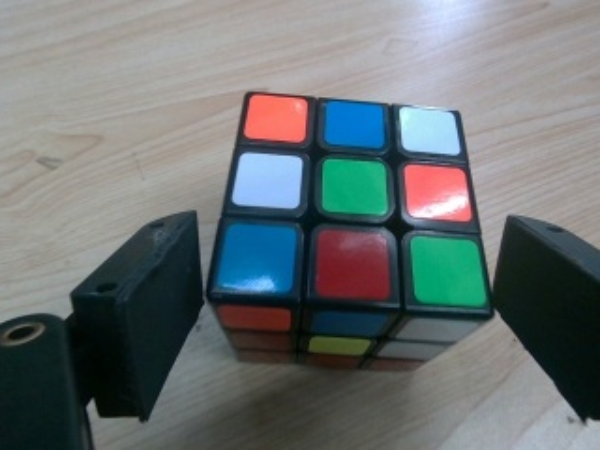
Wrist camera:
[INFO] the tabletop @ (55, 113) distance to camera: 0.173 meters
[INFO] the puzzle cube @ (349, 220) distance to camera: 0.081 meters
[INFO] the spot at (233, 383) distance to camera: 0.123 meters
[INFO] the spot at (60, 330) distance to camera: 0.062 meters
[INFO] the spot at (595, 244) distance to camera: 0.150 meters
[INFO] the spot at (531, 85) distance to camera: 0.193 meters
